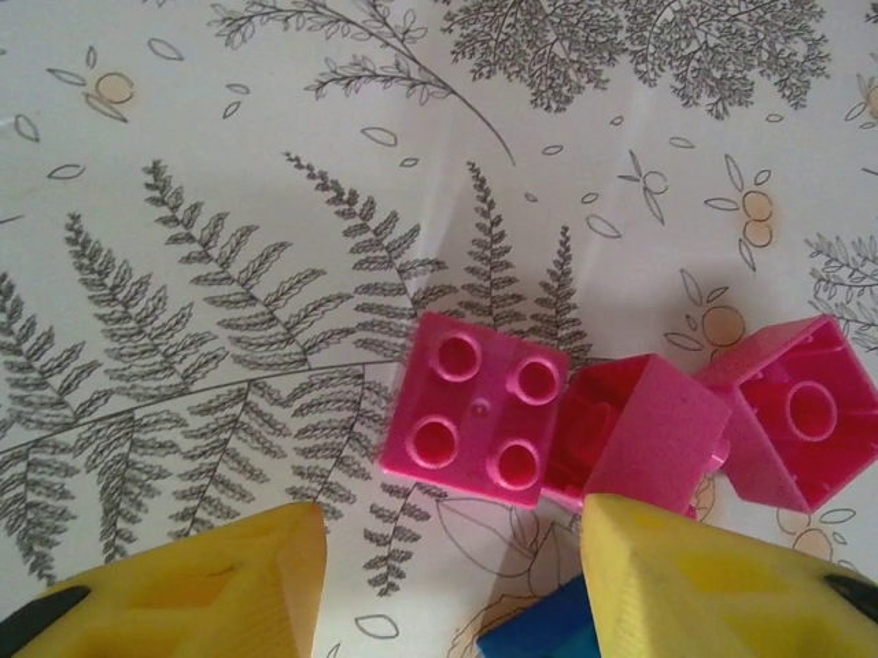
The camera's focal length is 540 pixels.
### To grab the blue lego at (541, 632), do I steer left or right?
Right.

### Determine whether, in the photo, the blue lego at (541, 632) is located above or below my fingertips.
Below.

